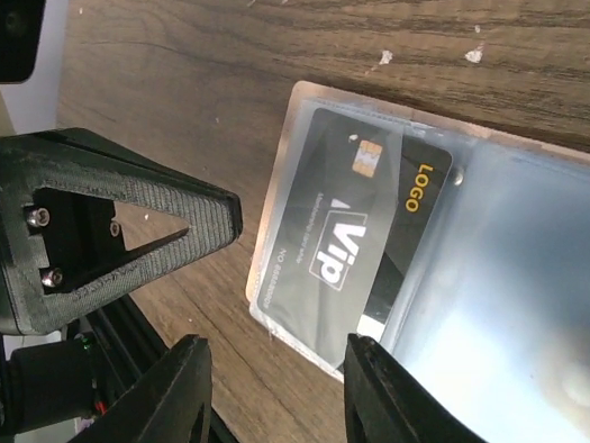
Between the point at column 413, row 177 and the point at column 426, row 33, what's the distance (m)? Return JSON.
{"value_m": 0.050}

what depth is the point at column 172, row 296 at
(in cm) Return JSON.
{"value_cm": 28.1}

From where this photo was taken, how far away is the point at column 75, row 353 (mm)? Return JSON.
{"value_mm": 345}

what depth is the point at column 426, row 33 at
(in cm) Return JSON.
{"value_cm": 14.5}

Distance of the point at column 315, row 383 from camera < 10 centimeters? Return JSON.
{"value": false}

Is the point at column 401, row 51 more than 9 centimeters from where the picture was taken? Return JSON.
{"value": true}

